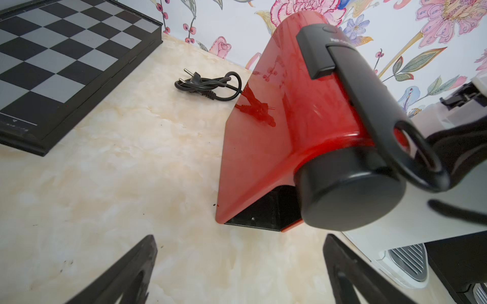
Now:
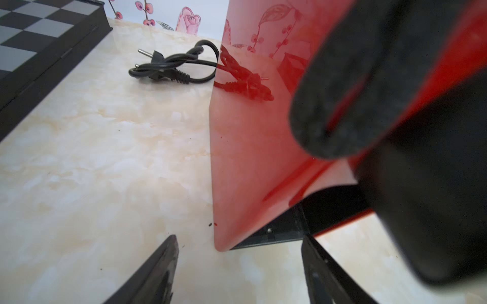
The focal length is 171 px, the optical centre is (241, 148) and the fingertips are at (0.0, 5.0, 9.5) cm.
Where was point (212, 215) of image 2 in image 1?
[216, 199]
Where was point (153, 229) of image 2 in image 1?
[177, 198]
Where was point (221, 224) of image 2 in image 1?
[221, 205]
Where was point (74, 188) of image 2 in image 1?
[130, 159]
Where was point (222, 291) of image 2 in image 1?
[215, 248]
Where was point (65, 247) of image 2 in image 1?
[123, 195]
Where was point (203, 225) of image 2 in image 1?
[210, 204]
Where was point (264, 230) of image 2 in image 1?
[249, 218]
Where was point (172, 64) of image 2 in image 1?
[208, 88]
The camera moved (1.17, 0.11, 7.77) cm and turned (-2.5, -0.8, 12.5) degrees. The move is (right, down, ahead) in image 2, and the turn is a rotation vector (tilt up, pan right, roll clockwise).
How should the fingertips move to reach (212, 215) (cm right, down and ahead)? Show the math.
Match in image 1: (216, 199)
Lens distortion: small
With the camera's turn undone = (216, 199) rotated by (2.5, 0.8, -12.5) degrees = (229, 195)
Disparity in y = 195 - 215 = -20 px
Pixels from centre = 195 - 148 = 47 px
Depth = (focal length · move down - pixels from centre · move ahead) / disparity = (171 · 0.11 - 47 · 7.77) / (-20) = (18.81 - 365.19) / (-20) = -346.38 / (-20) = 17.3 cm
Right of the camera ≈ -2.9 cm
Down from the camera ≈ 6.4 cm
From the fingertips = (right, down, depth) - fingertips = (-2.9, 6.4, 17.3) - (0.0, 5.0, 9.5) = (-2.9, 1.4, 7.8) cm
Would closing now pinch that exact spot? no
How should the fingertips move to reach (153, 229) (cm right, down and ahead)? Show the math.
Match in image 1: (177, 198)
Lens distortion: small
With the camera's turn undone = (177, 198) rotated by (2.5, 0.8, -12.5) degrees = (192, 202)
Disparity in x = 192 - 153 = 39 px
Pixels from centre = 192 - 241 = -49 px
Depth = (focal length · move right - pixels from centre · move ahead) / disparity = (171 · 1.17 - (-49) · 7.77) / 39 = (200.07 - (-380.73)) / 39 = 580.8 / 39 = 14.9 cm
Right of the camera ≈ -7.6 cm
Down from the camera ≈ 6.7 cm
From the fingertips = (right, down, depth) - fingertips = (-7.6, 6.7, 14.9) - (0.0, 5.0, 9.5) = (-7.6, 1.7, 5.4) cm
Would closing now pinch that exact spot? no
